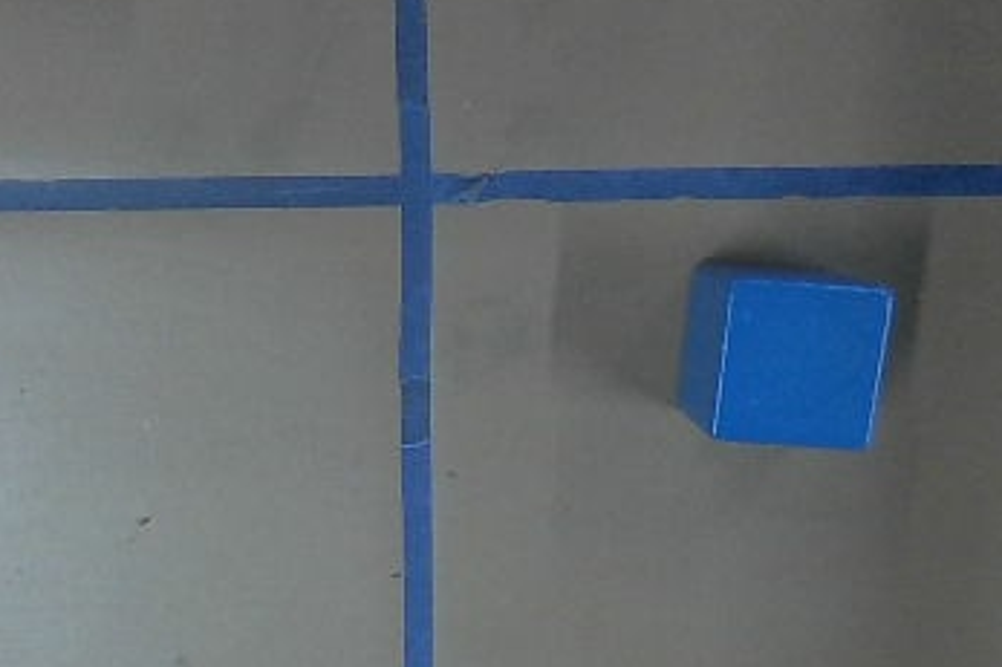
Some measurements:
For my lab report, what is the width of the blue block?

6.0 cm

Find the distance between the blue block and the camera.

39.8 cm

